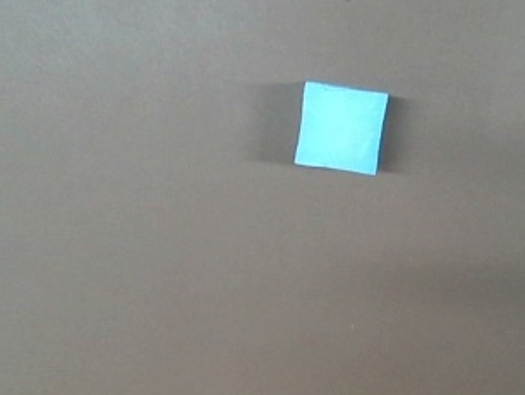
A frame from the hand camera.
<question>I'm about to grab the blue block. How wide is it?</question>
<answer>0.059 m</answer>
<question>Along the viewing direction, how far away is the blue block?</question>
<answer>0.481 m</answer>
